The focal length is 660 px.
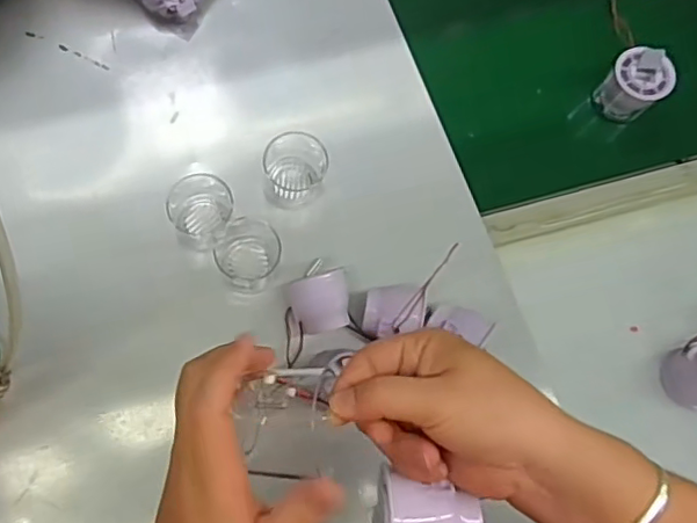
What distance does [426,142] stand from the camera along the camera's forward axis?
664 mm

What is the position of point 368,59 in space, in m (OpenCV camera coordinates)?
(0.016, -0.206, 0.684)

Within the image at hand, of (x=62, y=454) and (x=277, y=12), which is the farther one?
(x=277, y=12)

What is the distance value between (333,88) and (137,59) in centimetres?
20.6

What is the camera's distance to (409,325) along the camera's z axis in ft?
1.911

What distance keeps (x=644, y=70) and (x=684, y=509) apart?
1.643ft

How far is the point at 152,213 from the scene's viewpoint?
0.600m

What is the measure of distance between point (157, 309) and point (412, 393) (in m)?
0.337

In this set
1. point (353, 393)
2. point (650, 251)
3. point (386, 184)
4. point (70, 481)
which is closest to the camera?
point (353, 393)

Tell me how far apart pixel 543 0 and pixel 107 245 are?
56.2 cm

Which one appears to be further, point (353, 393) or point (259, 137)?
point (259, 137)

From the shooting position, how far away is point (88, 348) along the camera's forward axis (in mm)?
573

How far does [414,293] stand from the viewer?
1.947ft

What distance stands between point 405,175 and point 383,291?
0.395 ft

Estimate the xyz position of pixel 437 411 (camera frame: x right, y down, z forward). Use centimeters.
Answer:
(4.2, 7.4, 33.5)

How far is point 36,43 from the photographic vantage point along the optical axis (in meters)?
0.645

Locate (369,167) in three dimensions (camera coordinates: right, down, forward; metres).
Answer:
(0.017, -0.090, 0.644)

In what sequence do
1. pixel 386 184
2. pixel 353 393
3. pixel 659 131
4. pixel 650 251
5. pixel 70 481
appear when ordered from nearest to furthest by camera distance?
pixel 353 393 → pixel 70 481 → pixel 386 184 → pixel 650 251 → pixel 659 131

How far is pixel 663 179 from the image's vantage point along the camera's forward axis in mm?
743

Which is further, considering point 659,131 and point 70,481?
point 659,131

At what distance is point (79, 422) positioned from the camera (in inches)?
22.17

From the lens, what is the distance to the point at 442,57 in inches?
31.59

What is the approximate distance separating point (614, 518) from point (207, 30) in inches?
22.47
